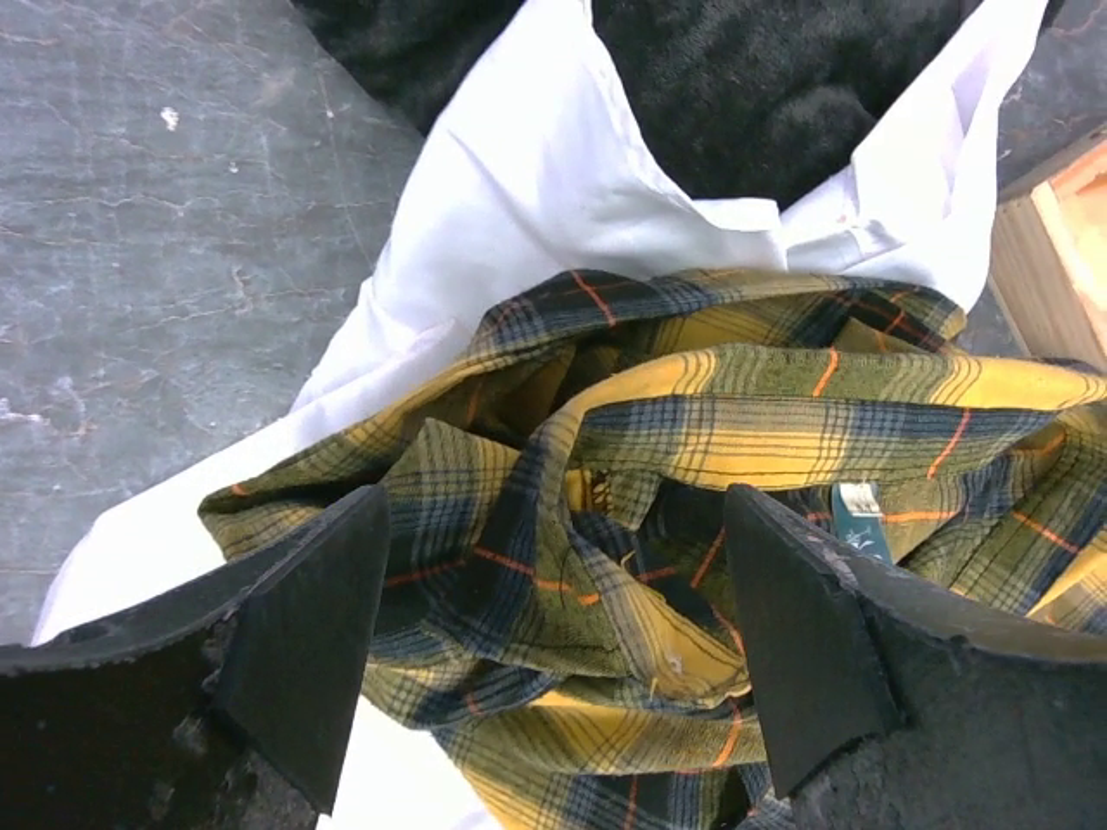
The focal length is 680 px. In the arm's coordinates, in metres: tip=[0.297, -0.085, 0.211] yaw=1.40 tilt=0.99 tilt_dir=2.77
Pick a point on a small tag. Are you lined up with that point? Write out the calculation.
Small tag: at (858, 519)
Going straight down, the gripper lands at: (533, 497)
Gap right in the picture: about 0.108 m
Gap up in the picture: about -0.010 m
Picture right, in the arm's axes = (cos(yaw), sin(yaw)) = (cos(1.40), sin(1.40)) = (0.170, 0.985)
Picture up, in the arm's axes = (-sin(yaw), cos(yaw)) = (-0.985, 0.170)
Move = gap right * picture right + gap up * picture up = 0.108 * (0.170, 0.985) + (-0.010) * (-0.985, 0.170) = (0.028, 0.105) m
New position = tip + move = (0.297, -0.085) + (0.028, 0.105) = (0.325, 0.020) m
Length of the move = sqrt(0.028^2 + 0.105^2) = 0.109 m
Lined up (within 0.02 m)? 0.109 >= 0.02, so no
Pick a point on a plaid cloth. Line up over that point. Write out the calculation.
Plaid cloth: at (559, 638)
Going straight down, the gripper lands at: (533, 497)
Gap right in the picture: about 0.009 m
Gap up in the picture: about -0.037 m
Picture right, in the arm's axes = (cos(yaw), sin(yaw)) = (cos(1.40), sin(1.40)) = (0.170, 0.985)
Picture up, in the arm's axes = (-sin(yaw), cos(yaw)) = (-0.985, 0.170)
Move = gap right * picture right + gap up * picture up = 0.009 * (0.170, 0.985) + (-0.037) * (-0.985, 0.170) = (0.038, 0.003) m
New position = tip + move = (0.297, -0.085) + (0.038, 0.003) = (0.335, -0.082) m
Length of the move = sqrt(0.038^2 + 0.003^2) = 0.038 m
Lined up before moving (within 0.02 m)? 0.038 >= 0.02, so no
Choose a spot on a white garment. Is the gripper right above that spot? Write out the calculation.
White garment: at (537, 182)
Going straight down, the gripper lands at: (533, 497)
Gap right in the picture: about 0.018 m
Gap up in the picture: about 0.110 m
Picture right, in the arm's axes = (cos(yaw), sin(yaw)) = (cos(1.40), sin(1.40)) = (0.170, 0.985)
Picture up, in the arm's axes = (-sin(yaw), cos(yaw)) = (-0.985, 0.170)
Move = gap right * picture right + gap up * picture up = 0.018 * (0.170, 0.985) + 0.110 * (-0.985, 0.170) = (-0.105, 0.036) m
New position = tip + move = (0.297, -0.085) + (-0.105, 0.036) = (0.192, -0.049) m
Length of the move = sqrt((-0.105)^2 + 0.036^2) = 0.111 m
Lined up (within 0.02 m)? 0.111 >= 0.02, so no
